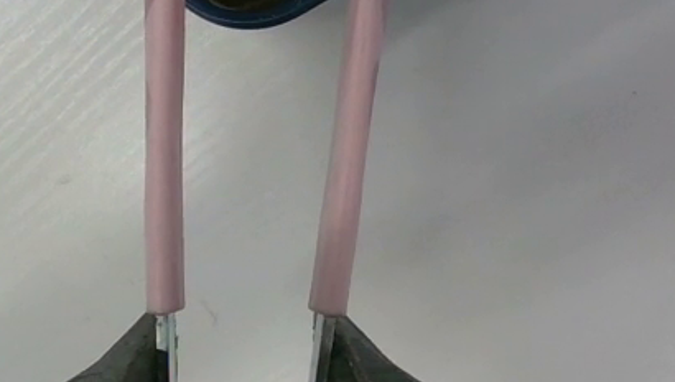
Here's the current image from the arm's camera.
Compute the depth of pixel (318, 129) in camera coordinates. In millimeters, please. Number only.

214

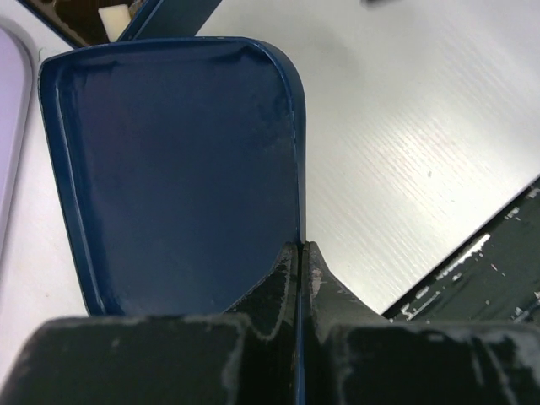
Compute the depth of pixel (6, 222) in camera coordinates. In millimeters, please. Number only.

296

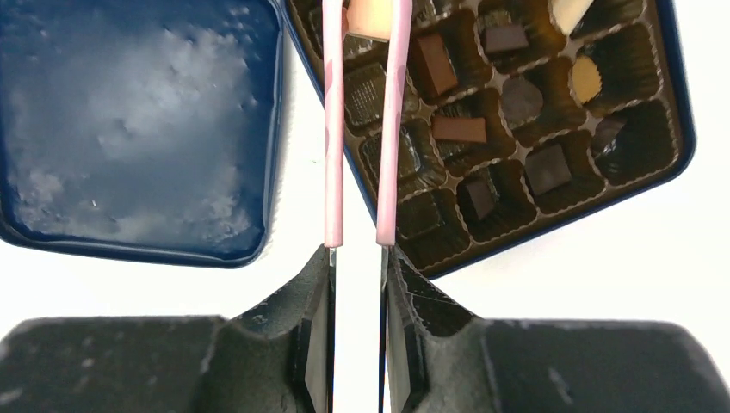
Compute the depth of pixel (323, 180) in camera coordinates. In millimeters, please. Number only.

260

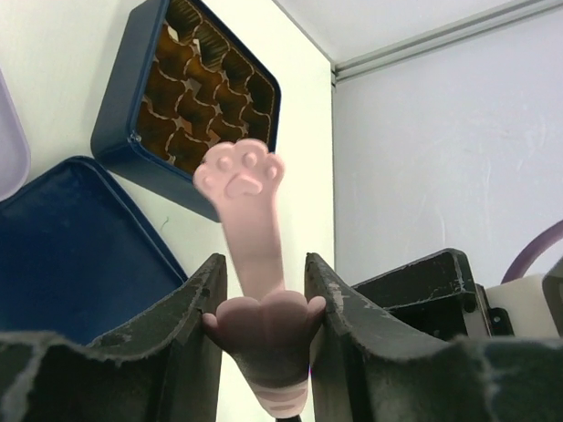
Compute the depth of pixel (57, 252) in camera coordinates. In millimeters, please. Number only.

295

